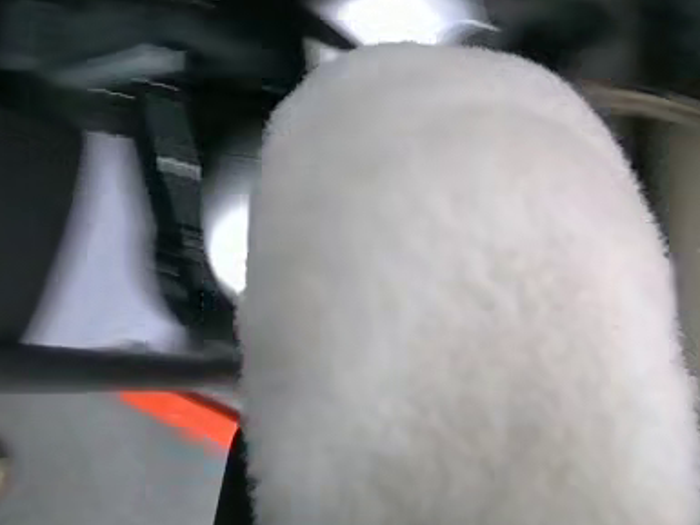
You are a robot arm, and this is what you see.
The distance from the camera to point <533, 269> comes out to 6.6 centimetres.
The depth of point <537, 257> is 6.6 centimetres.
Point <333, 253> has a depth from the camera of 7.1 centimetres.
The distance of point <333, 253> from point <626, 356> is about 2.9 centimetres.
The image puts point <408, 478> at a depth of 6.1 centimetres.
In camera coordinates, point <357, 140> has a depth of 7.6 centimetres.
